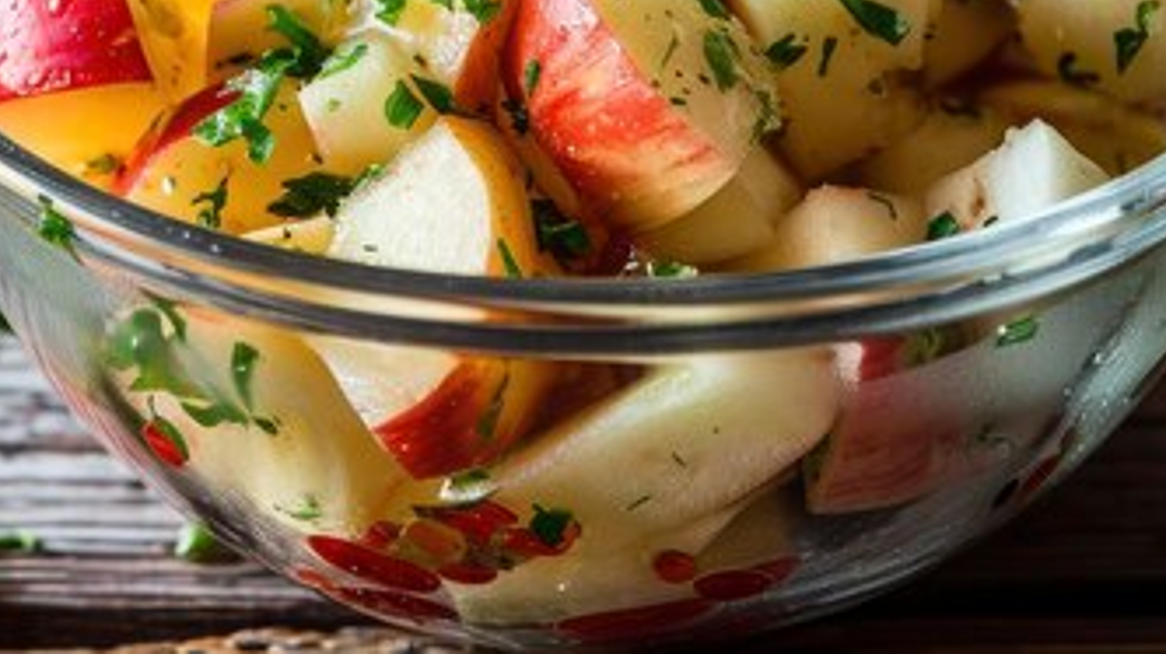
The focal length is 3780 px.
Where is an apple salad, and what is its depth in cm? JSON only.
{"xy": [586, 96], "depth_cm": 47.7}
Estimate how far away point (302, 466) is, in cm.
47.1
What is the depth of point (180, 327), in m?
0.47
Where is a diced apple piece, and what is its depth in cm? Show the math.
Position in the image: (442, 236)
Edge pixels: (439, 473), (449, 117)
Size in pixels = √((449 - 439)² + (473 - 117)²) = 356 px
True size ≈ 4.4 cm
Distance = focal length · true size / size in pixels = 3780 · 4.4 / 356 = 46.7 cm
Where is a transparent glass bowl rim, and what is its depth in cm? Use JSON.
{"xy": [691, 295], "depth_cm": 44.6}
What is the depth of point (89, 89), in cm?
50.5
